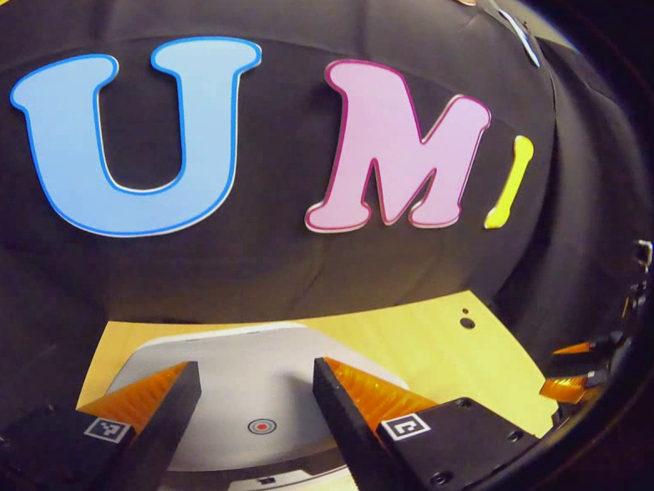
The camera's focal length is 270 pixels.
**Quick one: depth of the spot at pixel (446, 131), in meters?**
The spot at pixel (446, 131) sits about 0.400 m away.

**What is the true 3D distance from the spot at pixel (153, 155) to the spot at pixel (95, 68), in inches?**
Roughly 6.4 in.

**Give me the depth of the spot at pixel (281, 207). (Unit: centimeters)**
Maybe 39.6 cm.

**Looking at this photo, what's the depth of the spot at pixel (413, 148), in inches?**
It's roughly 15.7 in from the lens.

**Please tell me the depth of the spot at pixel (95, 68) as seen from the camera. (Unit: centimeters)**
The depth is 15.0 cm.

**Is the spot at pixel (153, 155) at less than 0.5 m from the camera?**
Yes

